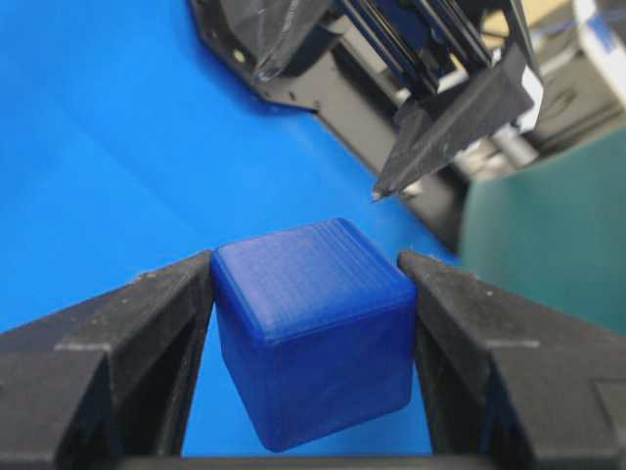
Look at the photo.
Tell me the distance between the camera and the block at (x=313, y=334).

12.5 cm

Need depth of the surface at (x=185, y=83) from the camera.

56.7 cm

Is the camera more than 30 cm away from the surface at (x=195, y=121)? Reply YES or NO.

YES

The surface at (x=543, y=315) — depth?

9.5 cm

What's the straight distance from the block at (x=313, y=334) over to the surface at (x=195, y=121)?

46.6 cm

Say the depth of the surface at (x=217, y=174).

56.1 cm

